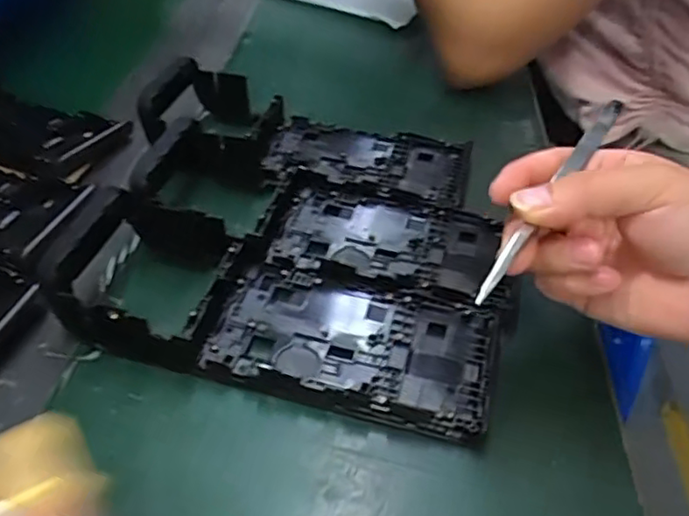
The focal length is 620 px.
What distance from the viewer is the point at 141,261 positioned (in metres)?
0.36

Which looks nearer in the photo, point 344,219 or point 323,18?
point 344,219

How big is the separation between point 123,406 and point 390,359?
12.8cm

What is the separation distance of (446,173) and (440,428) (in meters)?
0.20

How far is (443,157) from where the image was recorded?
434 mm

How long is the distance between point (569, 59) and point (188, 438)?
0.53m

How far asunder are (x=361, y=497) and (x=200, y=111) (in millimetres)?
331

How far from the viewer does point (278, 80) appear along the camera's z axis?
541mm

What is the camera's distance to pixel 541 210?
256mm

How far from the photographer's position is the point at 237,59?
0.56 m

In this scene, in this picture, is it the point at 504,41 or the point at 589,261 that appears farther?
the point at 504,41

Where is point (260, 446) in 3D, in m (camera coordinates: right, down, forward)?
(-0.038, 0.085, 0.279)

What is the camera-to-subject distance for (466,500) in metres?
0.26

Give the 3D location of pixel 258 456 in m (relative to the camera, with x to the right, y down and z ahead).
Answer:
(-0.038, 0.089, 0.276)

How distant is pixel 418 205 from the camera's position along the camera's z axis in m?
0.39

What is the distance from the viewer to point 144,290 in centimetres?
33.9

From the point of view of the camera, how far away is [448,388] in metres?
0.29

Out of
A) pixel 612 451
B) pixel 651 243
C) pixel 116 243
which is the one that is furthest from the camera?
pixel 116 243

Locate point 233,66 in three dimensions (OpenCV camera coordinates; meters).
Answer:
(-0.101, -0.173, 0.558)

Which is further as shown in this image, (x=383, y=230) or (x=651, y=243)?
(x=383, y=230)

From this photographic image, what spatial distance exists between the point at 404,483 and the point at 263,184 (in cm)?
21.4

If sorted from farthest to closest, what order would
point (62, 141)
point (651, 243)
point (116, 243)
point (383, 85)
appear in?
point (383, 85) > point (62, 141) > point (116, 243) > point (651, 243)

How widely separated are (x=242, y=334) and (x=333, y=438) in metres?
0.07
